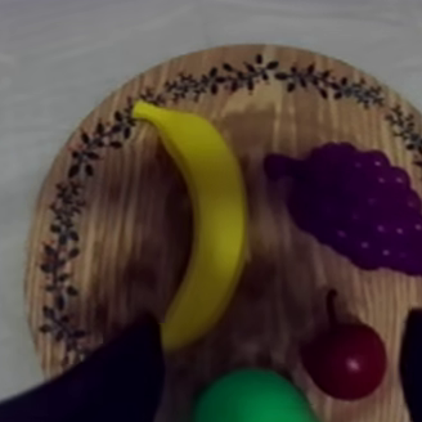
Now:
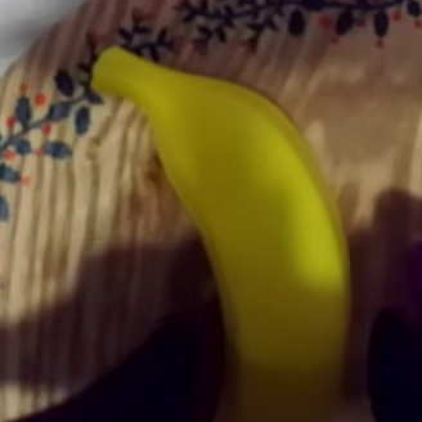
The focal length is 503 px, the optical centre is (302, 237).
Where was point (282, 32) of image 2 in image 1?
[208, 93]
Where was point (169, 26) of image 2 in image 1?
[161, 93]
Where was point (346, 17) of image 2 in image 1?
[235, 84]
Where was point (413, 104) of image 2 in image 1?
[270, 118]
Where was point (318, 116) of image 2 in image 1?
[227, 127]
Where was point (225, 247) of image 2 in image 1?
[192, 170]
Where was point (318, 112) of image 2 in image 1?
[227, 125]
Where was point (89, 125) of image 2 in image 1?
[130, 134]
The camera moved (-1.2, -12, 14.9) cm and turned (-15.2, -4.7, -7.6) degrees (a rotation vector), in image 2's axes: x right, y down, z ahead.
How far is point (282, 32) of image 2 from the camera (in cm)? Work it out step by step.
In image 1: (208, 93)
Lens distortion: too large to triangulate
Depth ≈ 12.7 cm
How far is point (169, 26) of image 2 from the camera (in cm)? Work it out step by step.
In image 1: (161, 93)
Lens distortion: too large to triangulate
Depth ≈ 12.0 cm
